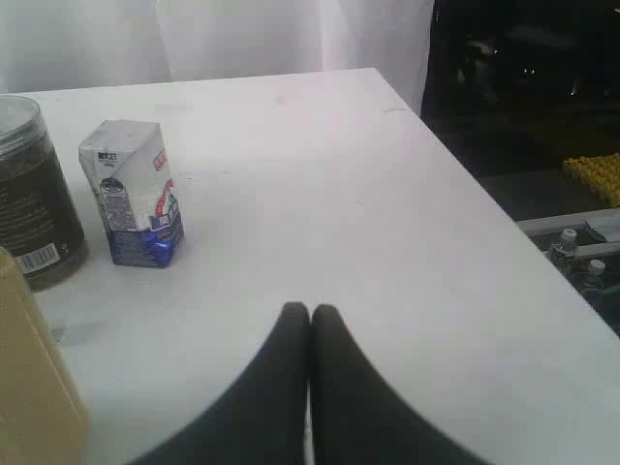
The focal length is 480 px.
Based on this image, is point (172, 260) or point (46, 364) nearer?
point (46, 364)

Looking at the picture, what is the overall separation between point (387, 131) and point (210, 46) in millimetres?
327

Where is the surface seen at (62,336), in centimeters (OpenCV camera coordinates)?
(-16.6, 8.5, 32.4)

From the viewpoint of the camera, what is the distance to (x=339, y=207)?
43.3 centimetres

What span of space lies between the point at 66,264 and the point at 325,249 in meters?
0.197

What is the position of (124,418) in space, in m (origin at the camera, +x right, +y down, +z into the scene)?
(-0.106, 0.119, 0.276)

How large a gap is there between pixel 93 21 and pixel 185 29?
0.413 ft

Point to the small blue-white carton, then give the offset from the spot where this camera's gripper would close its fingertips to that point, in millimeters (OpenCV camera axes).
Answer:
[132,192], offset (-122, -45, 212)

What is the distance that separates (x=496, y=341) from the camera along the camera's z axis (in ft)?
1.012

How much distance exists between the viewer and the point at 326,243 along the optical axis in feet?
1.290

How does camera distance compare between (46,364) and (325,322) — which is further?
(46,364)

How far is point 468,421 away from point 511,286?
0.390 ft

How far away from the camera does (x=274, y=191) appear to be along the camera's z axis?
18.06 inches

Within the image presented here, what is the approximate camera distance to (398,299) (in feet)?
1.117

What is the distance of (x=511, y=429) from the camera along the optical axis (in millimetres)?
260

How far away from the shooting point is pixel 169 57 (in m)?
0.720

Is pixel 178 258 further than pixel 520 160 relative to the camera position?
No

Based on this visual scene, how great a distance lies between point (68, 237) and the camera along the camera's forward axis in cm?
35.6
